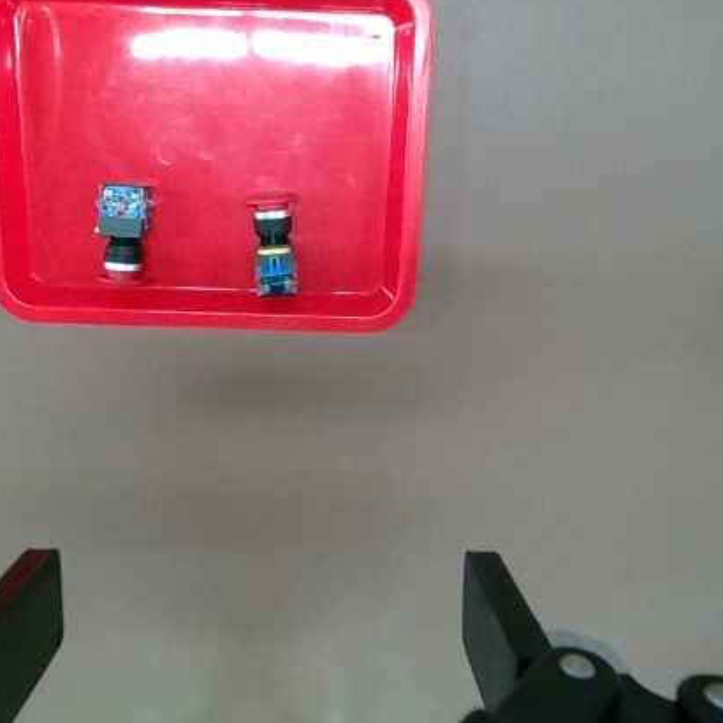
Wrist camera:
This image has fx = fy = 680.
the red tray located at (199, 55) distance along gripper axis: 0.367 m
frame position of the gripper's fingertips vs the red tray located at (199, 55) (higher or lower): lower
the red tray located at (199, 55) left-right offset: 0.072 m left
